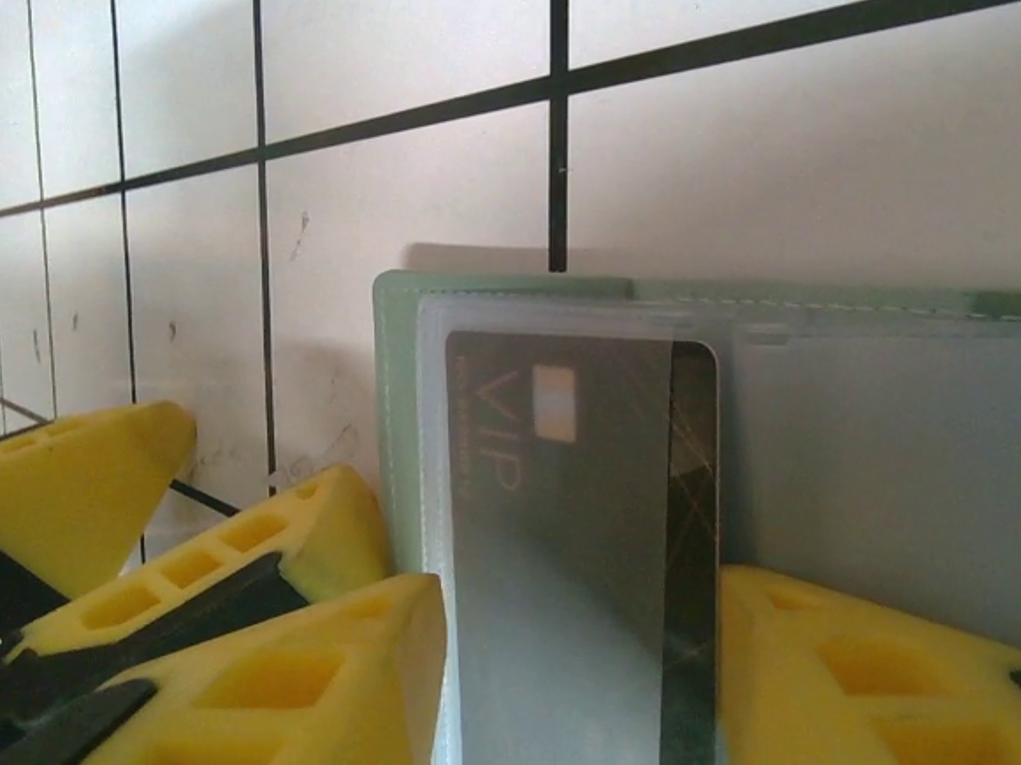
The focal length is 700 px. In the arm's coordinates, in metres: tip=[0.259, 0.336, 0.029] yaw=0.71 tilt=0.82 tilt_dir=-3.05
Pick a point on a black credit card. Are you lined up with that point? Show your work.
Black credit card: pixel (582, 438)
Going straight down, the gripper lands at: (639, 576)
Error right in the image: about -0.010 m
Error up in the image: about 0.021 m
Image right, in the arm's axes = (cos(yaw), sin(yaw)) = (cos(0.71), sin(0.71)) = (0.758, 0.652)
Image up, in the arm's axes = (-sin(yaw), cos(yaw)) = (-0.652, 0.758)
Move = error right * image right + error up * image up = -0.010 * (0.758, 0.652) + 0.021 * (-0.652, 0.758) = (-0.021, 0.009) m
Goal = tip + move = (0.259, 0.336) + (-0.021, 0.009) = (0.238, 0.345) m
Length of the move = sqrt((-0.021)^2 + 0.009^2) = 0.023 m
Lined up (within 0.02 m)? 0.023 >= 0.02, so no
